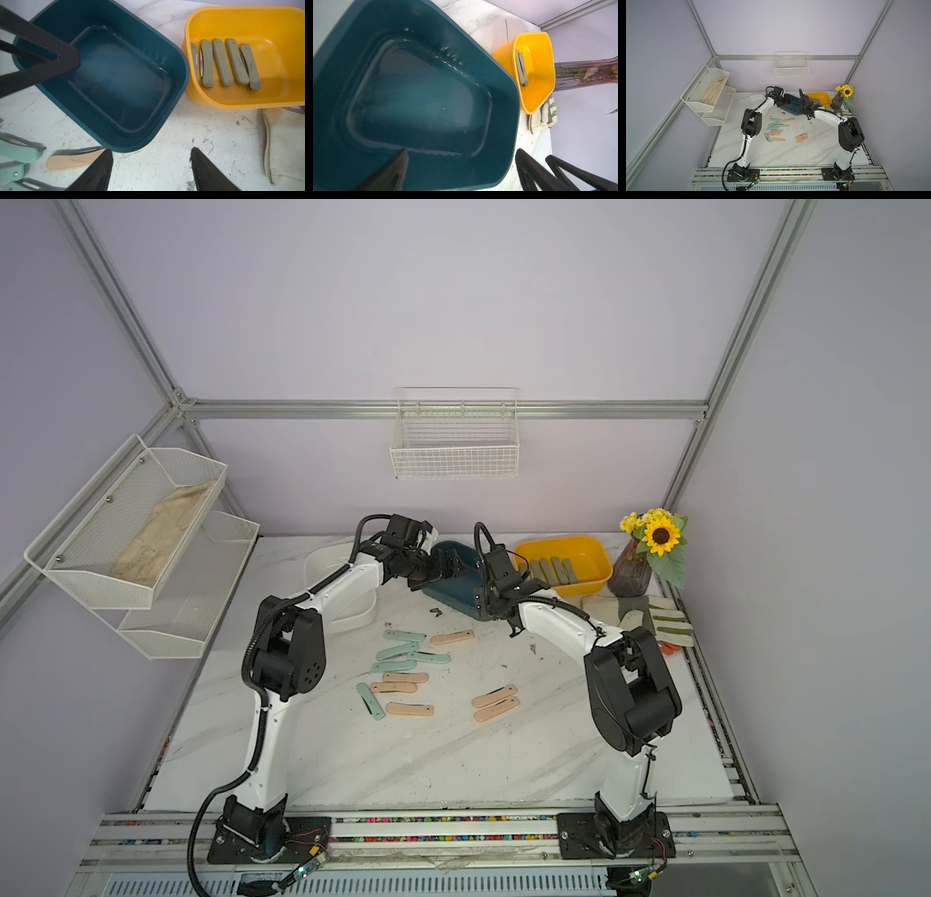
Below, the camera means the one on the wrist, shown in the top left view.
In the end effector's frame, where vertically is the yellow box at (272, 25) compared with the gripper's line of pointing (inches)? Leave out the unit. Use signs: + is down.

-4.2

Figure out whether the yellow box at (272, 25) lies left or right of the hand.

right

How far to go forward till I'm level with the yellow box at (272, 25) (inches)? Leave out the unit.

7.5

